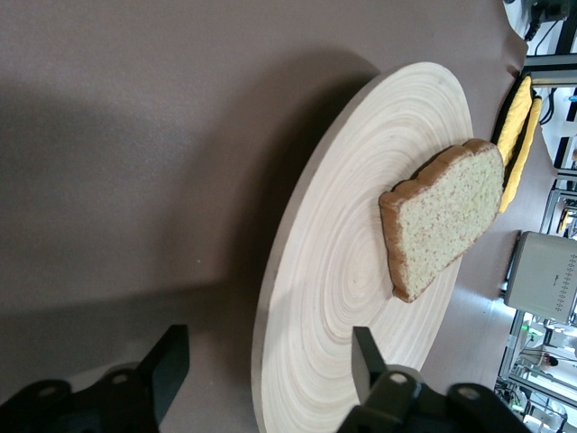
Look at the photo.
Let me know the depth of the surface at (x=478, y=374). approximately 110.2 centimeters
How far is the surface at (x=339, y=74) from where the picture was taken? approximately 23.3 centimeters
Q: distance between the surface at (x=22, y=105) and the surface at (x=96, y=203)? approximately 4.0 centimeters
